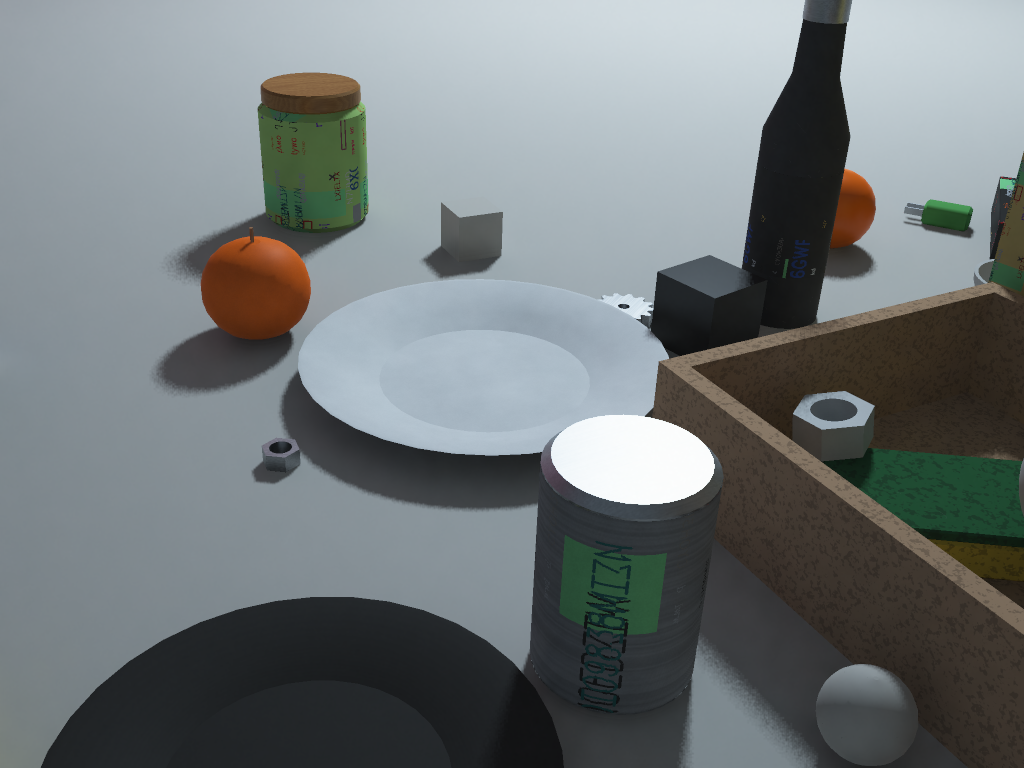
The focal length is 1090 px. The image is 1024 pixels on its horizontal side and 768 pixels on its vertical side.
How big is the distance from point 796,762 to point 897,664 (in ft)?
0.215

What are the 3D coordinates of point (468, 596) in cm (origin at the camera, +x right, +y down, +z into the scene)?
(-2.1, 10.3, 53.0)

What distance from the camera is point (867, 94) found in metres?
1.417

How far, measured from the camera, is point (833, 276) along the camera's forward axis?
35.03 inches

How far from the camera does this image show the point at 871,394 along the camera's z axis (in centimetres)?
67.3

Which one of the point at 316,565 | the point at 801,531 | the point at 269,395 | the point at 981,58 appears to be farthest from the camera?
the point at 981,58

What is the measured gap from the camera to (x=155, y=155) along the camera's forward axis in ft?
3.608

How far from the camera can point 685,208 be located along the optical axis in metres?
1.018

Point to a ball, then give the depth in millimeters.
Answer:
(867, 715), 426 millimeters

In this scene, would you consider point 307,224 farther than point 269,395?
Yes

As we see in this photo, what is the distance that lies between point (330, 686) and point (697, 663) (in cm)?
16.4

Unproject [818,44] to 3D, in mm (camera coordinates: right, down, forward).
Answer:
(202, -223, 717)

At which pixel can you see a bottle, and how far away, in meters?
(801, 172), 0.744 meters

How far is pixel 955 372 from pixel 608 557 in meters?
0.384

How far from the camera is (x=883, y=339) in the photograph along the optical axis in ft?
2.146

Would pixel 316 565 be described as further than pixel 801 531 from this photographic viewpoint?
Yes

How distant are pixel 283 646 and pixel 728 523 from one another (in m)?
0.232

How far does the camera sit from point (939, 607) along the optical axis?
44.4cm

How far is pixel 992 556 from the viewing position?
0.542 m
